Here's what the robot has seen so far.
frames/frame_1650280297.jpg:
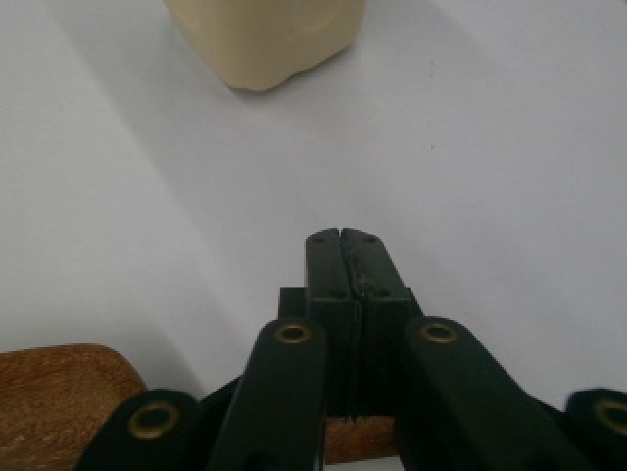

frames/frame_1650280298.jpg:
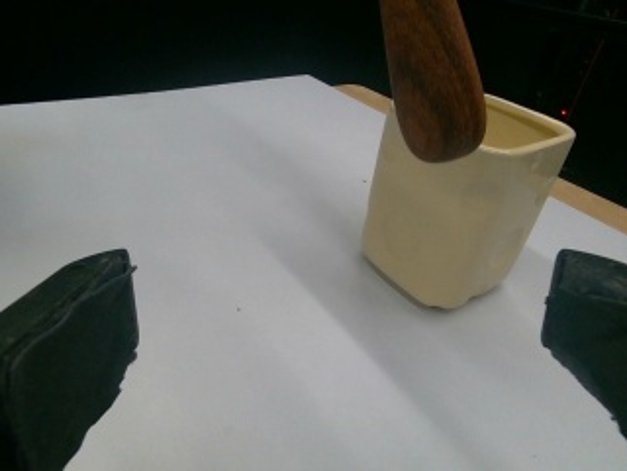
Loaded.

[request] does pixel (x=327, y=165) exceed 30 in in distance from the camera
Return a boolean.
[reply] False
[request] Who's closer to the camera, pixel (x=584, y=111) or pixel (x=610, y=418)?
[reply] pixel (x=610, y=418)
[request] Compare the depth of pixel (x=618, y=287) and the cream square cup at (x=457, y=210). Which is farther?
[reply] cream square cup at (x=457, y=210)
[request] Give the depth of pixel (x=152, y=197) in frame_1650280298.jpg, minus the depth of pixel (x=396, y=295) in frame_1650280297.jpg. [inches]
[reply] 10.1
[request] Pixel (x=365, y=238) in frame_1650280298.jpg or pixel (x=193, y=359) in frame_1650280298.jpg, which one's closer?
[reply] pixel (x=193, y=359) in frame_1650280298.jpg
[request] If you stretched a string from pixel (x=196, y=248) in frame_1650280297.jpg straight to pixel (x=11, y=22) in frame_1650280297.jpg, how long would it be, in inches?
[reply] 6.4
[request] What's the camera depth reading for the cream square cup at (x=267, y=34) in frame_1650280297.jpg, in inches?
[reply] 6.8
